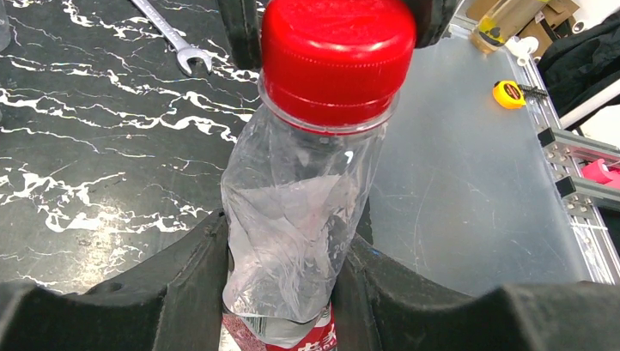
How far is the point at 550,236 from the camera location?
2.041ft

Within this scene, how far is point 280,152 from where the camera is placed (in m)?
0.089

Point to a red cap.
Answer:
(336, 46)

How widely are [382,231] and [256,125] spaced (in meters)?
0.425

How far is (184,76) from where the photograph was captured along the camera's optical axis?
1.616 ft

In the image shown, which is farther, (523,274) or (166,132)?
(523,274)

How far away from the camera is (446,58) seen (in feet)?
2.496

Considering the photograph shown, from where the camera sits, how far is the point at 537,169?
27.40 inches

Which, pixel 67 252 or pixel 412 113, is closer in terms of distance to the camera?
pixel 67 252

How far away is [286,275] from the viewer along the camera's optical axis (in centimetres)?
11.0

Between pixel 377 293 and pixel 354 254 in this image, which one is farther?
pixel 354 254

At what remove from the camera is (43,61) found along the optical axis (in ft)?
1.389

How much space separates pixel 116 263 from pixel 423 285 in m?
0.354

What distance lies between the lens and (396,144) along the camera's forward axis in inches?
23.01

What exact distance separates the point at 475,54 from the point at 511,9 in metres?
0.104

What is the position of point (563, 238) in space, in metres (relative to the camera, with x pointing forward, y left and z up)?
(0.632, -0.413, -0.102)

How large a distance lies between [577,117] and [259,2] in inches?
31.23

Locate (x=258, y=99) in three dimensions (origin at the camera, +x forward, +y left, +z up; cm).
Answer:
(52.4, 7.3, 10.7)

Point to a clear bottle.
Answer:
(303, 196)
